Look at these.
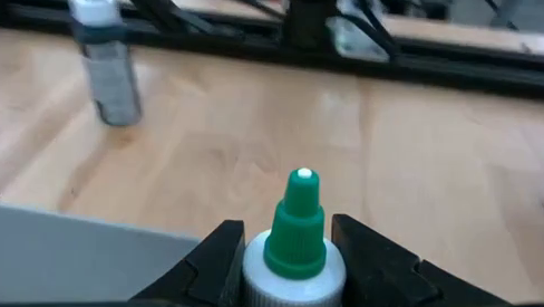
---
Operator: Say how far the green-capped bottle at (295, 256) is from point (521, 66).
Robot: roughly 408 mm
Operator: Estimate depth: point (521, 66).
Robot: roughly 383 mm
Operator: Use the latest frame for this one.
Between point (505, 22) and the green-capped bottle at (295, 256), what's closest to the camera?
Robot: the green-capped bottle at (295, 256)
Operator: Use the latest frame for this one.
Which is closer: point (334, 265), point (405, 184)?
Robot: point (334, 265)
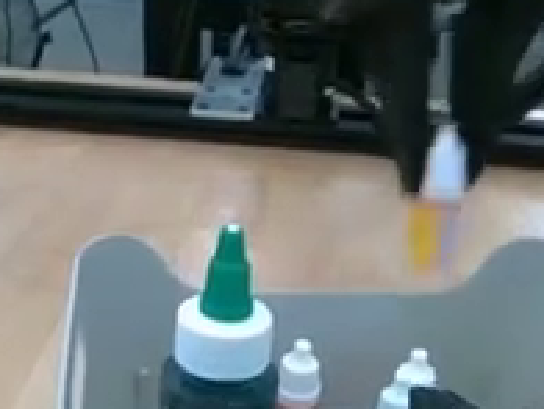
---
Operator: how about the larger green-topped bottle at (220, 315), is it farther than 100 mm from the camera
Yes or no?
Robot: yes
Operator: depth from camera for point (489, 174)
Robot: roughly 671 mm
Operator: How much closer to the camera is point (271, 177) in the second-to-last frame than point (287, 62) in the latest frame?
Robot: 447 mm
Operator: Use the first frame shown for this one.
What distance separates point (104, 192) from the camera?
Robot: roughly 232 mm
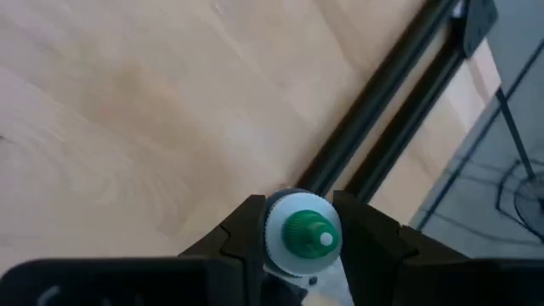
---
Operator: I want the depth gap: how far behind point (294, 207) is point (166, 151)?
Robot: roughly 114 mm
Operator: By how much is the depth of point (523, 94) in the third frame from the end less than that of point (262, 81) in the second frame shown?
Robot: 385 mm
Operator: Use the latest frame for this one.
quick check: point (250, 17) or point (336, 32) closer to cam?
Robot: point (250, 17)
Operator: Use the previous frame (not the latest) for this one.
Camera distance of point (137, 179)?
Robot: roughly 606 mm
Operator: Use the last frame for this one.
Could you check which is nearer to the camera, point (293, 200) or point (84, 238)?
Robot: point (293, 200)
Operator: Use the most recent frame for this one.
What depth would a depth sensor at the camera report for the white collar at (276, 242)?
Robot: roughly 82 mm
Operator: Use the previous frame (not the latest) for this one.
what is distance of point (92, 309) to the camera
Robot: roughly 316 mm
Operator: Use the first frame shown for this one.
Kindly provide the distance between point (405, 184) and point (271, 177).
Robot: roughly 96 mm
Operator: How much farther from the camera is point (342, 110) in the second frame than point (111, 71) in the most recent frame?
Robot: 550 mm
